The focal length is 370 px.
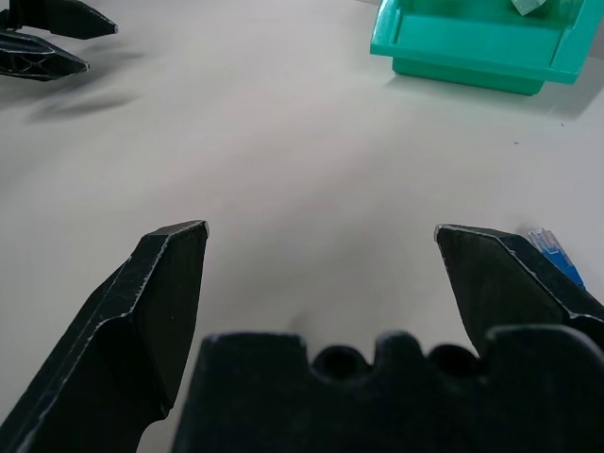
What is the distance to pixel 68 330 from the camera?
2.24 inches

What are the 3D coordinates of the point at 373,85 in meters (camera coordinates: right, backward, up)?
(0.057, -0.275, 0.104)

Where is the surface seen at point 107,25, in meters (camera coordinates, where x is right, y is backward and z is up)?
(-0.171, -0.334, 0.181)

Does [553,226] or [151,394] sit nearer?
[151,394]

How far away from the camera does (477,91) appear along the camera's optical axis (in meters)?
0.26

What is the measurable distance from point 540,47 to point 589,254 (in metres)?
0.14

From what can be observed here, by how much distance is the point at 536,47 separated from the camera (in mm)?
222

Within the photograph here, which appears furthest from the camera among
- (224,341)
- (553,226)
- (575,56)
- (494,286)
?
(575,56)

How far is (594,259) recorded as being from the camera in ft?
0.52

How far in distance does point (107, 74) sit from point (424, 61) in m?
0.26

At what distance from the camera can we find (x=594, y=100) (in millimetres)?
238

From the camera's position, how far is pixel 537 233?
6.57 inches

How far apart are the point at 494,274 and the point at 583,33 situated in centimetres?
22.1

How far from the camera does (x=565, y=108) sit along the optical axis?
23.5cm

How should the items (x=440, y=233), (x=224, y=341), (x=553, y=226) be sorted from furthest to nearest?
(x=553, y=226) → (x=440, y=233) → (x=224, y=341)

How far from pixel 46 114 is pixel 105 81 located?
0.06 m

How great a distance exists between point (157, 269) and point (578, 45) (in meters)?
0.26

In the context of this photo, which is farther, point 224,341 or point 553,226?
point 553,226

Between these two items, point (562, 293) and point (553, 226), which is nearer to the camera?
point (562, 293)

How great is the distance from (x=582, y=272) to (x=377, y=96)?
0.554ft

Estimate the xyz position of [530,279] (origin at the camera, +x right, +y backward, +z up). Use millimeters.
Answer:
(41, -64, -9)

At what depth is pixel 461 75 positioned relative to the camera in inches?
9.86

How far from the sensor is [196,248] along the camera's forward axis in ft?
0.30
